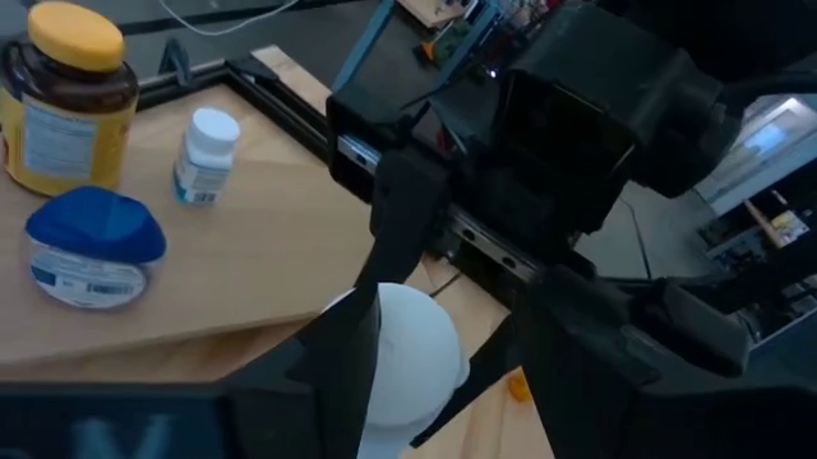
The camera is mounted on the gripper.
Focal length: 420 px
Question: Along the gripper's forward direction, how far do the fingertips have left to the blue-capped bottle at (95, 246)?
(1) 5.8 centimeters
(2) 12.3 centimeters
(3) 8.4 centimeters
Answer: 2

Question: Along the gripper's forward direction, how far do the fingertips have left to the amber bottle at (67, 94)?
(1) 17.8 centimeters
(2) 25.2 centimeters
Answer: 1

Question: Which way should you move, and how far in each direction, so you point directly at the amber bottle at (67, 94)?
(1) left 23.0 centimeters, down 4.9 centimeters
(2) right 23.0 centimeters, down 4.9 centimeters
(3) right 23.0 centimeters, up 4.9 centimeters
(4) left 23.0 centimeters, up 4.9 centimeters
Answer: 4

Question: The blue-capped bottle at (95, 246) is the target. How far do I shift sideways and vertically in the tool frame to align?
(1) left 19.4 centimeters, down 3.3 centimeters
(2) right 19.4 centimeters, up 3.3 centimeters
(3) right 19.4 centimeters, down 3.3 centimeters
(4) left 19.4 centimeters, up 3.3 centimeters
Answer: 1

